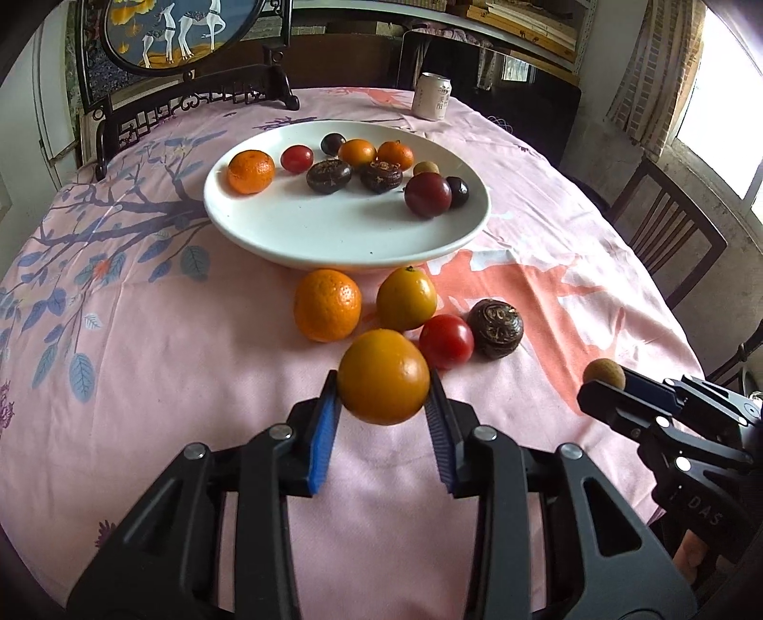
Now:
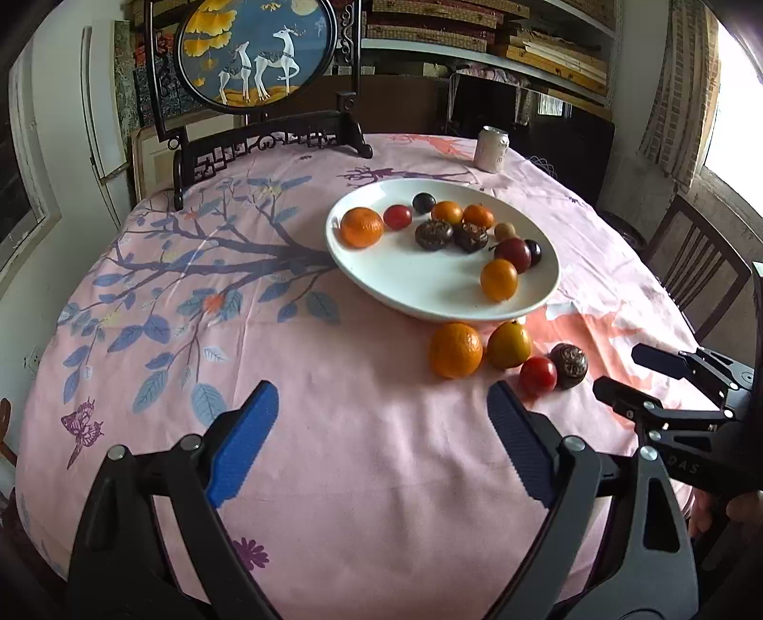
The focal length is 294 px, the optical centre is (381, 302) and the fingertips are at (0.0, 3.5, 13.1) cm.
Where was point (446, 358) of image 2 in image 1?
[303, 313]
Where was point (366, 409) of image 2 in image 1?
[217, 380]
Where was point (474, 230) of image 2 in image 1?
[384, 167]
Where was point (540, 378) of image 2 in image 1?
[446, 344]
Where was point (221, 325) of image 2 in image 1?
[102, 291]
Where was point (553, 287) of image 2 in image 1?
[477, 228]
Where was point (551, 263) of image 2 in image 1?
[479, 202]
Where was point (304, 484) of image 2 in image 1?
[152, 467]
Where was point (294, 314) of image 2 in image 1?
[166, 271]
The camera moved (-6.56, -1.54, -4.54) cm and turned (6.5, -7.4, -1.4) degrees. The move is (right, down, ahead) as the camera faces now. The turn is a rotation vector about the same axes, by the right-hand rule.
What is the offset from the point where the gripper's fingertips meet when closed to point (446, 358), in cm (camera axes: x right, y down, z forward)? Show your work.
Match in image 1: (303, 313)
Lens distortion: small
Corrected for the turn = (303, 313) rotated by (-6.5, 7.4, 1.4) degrees = (341, 345)
Parallax in x = 341 - 446 = -105 px
Pixels from centre = 341 - 381 = -40 px
Depth = (focal length · move right - pixels from centre · move ahead) / parallax = (294 · (-6.56) - (-40) · (-4.54)) / (-105) = (-1928.64 - 181.6) / (-105) = -2110.24 / (-105) = 20.1 cm
Right of the camera ≈ 4.6 cm
Down from the camera ≈ 3.9 cm
Offset = (right, down, depth) - fingertips = (4.6, 3.9, 20.1) - (0.0, 3.5, 13.1) = (4.6, 0.4, 7.0) cm
Between the fingers? no
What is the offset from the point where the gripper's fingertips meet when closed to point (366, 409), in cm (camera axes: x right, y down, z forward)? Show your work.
Match in image 1: (217, 380)
Lens distortion: too large to triangulate
Depth ≈ 19.5 cm
Right of the camera ≈ -1.0 cm
Down from the camera ≈ 7.5 cm
Offset = (right, down, depth) - fingertips = (-1.0, 7.5, 19.5) - (0.0, 3.5, 13.1) = (-1.0, 4.0, 6.4) cm
Between the fingers? no
